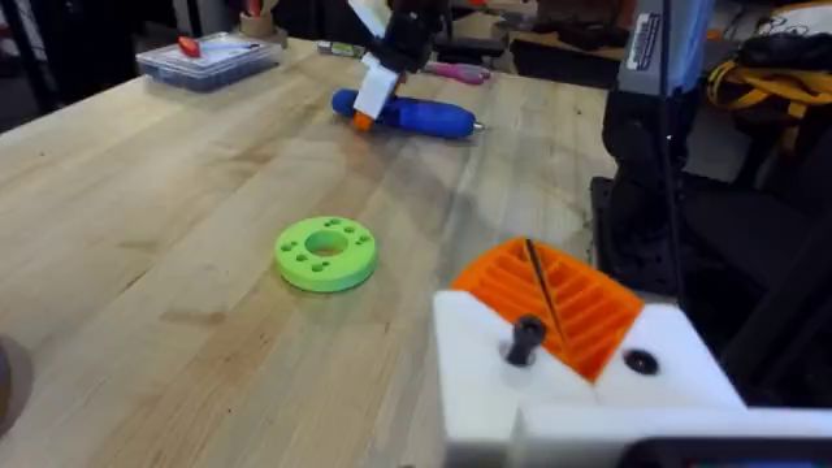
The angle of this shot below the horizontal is 36 degrees.
